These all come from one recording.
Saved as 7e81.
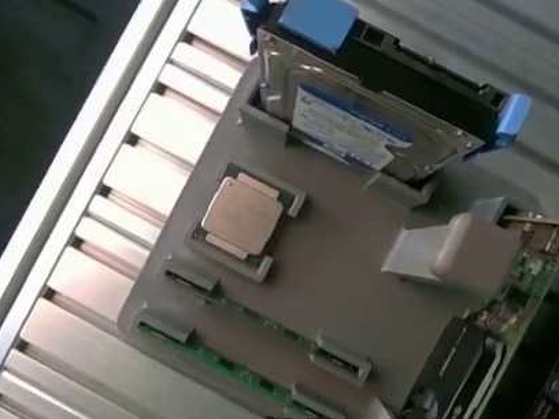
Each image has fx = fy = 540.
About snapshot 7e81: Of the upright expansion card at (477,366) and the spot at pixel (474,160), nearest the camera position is the upright expansion card at (477,366).
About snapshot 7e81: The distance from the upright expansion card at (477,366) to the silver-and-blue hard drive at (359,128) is 0.138 m.
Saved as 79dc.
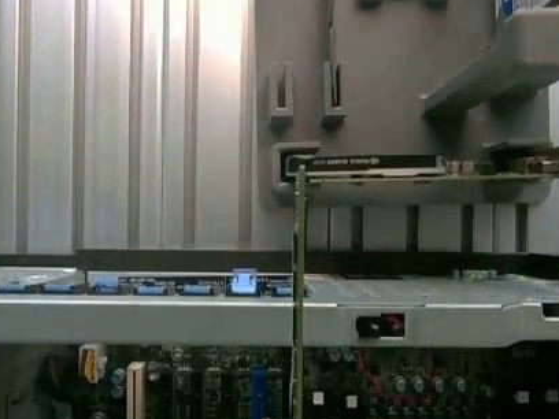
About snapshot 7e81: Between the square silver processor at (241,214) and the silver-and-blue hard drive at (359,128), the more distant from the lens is the square silver processor.
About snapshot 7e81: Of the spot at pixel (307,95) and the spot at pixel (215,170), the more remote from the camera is the spot at pixel (215,170).
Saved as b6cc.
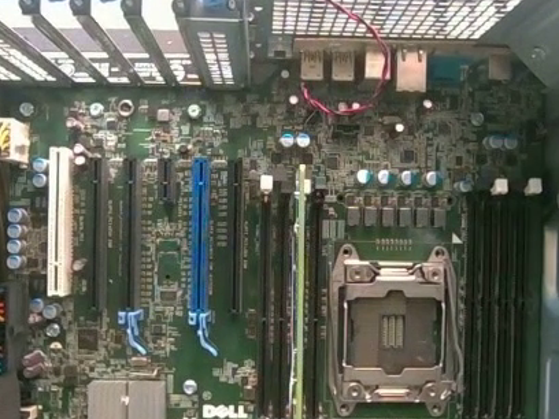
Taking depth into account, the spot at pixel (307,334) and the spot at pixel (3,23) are 0.222 m apart.
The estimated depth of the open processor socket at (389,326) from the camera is 0.321 m.
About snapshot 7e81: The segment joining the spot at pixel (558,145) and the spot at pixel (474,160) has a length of 0.060 m.
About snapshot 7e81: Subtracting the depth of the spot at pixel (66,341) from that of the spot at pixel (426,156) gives -0.102 m.
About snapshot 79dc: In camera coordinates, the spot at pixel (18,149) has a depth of 0.380 m.
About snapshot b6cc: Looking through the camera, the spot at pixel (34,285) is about 0.314 m away.
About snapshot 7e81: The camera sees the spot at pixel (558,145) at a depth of 0.373 m.
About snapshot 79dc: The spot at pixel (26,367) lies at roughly 0.281 m from the camera.
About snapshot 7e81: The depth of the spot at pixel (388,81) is 0.215 m.
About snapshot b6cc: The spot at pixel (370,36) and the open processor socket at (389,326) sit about 0.166 m from each other.
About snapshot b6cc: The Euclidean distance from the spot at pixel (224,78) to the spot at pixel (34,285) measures 0.164 m.
